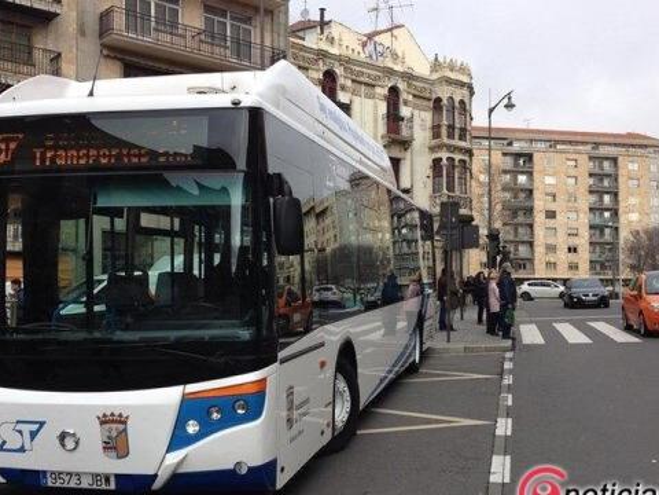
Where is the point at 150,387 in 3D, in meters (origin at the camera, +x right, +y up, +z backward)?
(-1.06, -0.82, -4.79)

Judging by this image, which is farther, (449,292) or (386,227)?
(449,292)

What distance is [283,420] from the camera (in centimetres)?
520

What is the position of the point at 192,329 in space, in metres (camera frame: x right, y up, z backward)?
(-0.83, -0.49, -4.90)

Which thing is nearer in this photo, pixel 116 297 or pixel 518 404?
pixel 116 297

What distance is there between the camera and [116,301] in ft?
16.3

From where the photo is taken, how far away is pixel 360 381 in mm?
7892

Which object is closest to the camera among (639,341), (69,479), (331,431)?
(69,479)

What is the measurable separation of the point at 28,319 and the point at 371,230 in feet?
14.1

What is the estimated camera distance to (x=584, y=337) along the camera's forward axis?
1886 centimetres

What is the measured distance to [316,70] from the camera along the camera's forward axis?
39464 millimetres

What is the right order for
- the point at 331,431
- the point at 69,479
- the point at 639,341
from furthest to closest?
the point at 639,341, the point at 331,431, the point at 69,479

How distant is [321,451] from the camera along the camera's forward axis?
705 centimetres

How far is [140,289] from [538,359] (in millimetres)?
10712

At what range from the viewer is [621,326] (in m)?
21.8

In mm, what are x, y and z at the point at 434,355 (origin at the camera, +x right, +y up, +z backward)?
(2009, -2062, -15575)

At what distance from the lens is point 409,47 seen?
1869 inches

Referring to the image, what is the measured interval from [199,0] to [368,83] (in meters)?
14.4

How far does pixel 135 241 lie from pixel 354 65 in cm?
3802

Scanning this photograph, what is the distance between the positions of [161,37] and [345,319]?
927 inches

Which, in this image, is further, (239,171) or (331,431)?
(331,431)

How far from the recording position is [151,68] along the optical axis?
28.5 m

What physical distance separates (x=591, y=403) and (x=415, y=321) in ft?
10.5
